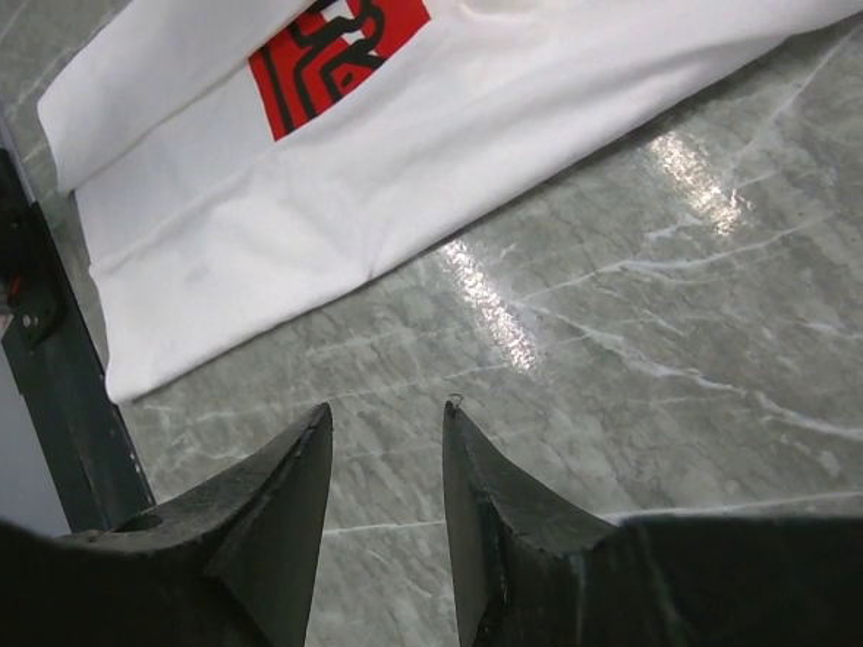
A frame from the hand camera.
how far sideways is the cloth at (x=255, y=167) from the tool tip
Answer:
Left 9.3 cm
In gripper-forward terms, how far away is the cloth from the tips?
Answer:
Roughly 24.3 cm
